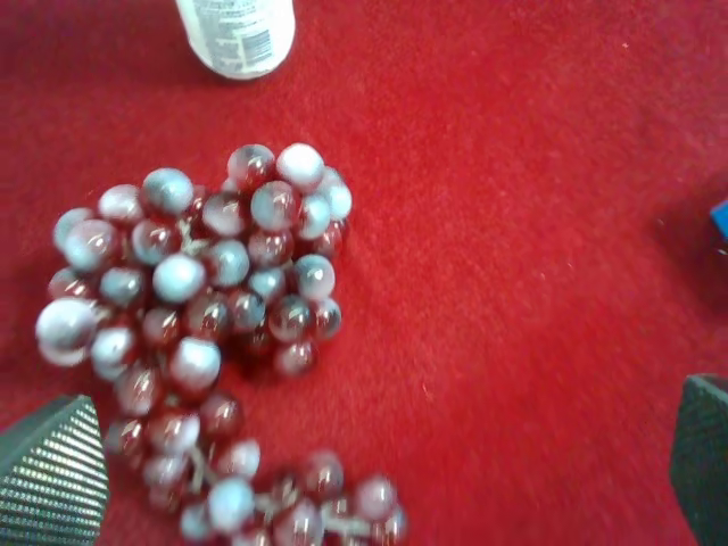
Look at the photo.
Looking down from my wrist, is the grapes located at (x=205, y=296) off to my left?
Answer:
yes
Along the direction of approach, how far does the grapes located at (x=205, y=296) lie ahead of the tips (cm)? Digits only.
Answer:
14.0
